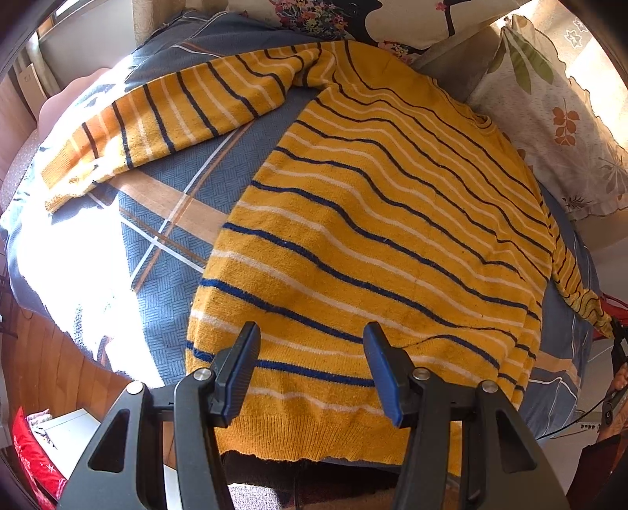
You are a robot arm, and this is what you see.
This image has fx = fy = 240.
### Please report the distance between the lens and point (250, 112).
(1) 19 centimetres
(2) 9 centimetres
(1)

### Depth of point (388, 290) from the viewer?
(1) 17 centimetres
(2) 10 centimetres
(1)

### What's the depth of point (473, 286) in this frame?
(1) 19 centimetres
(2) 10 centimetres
(1)

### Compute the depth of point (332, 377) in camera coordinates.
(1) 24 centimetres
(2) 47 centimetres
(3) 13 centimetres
(3)

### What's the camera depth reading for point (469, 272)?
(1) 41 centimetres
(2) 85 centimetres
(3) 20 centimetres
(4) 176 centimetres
(3)

